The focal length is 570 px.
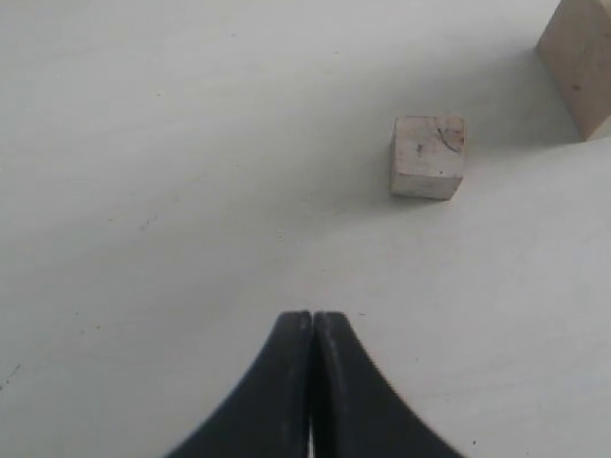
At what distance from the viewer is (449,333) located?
0.34 meters

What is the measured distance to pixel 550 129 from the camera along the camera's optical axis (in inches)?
14.85

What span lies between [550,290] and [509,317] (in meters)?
0.03

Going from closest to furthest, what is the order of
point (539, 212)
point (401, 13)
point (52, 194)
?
point (539, 212) → point (52, 194) → point (401, 13)

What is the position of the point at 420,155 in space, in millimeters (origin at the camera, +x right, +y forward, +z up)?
(68, 335, 43)

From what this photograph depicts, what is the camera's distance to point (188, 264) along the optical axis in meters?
0.36

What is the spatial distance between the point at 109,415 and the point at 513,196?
27.9cm

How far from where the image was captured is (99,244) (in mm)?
373

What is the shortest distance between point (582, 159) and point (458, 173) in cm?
9.9

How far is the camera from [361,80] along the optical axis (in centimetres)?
39.7

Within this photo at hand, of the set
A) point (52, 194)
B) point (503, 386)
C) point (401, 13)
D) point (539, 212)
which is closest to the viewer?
point (503, 386)

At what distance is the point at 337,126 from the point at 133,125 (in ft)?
0.47

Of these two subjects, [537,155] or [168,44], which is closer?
[537,155]

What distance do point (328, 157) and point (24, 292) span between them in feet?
0.69

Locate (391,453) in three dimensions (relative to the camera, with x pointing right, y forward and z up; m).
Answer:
(0.010, 0.070, -0.027)

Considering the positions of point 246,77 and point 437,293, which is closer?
point 437,293

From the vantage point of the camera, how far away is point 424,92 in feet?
1.28

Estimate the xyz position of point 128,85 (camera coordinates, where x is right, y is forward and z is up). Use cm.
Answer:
(-12.7, 40.7, 10.3)

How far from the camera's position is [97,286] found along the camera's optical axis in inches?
14.34

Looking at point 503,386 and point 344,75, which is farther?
point 344,75

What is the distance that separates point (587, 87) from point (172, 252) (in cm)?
28.0

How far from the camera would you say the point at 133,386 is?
345 millimetres

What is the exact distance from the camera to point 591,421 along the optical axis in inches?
12.76
